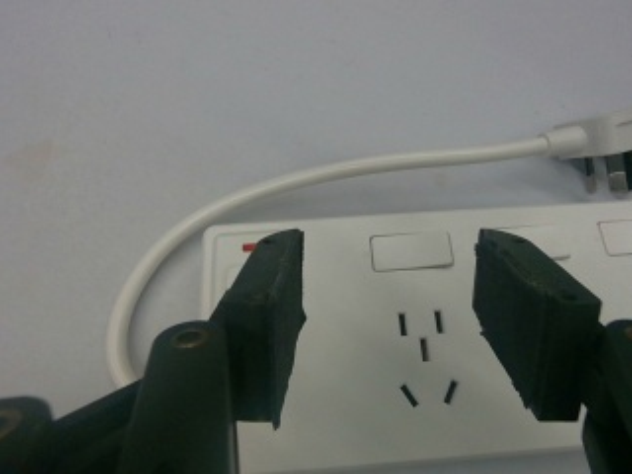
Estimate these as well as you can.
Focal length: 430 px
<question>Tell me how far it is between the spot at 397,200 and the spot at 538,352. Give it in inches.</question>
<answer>They're about 5.0 in apart.</answer>
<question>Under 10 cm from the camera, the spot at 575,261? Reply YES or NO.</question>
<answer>NO</answer>
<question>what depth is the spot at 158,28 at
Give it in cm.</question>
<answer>About 23.8 cm.</answer>
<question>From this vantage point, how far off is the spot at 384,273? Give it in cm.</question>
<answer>The depth is 15.5 cm.</answer>
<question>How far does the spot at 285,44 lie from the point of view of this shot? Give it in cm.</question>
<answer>I'd estimate 23.0 cm.</answer>
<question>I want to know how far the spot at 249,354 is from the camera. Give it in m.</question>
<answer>Depth: 0.074 m.</answer>
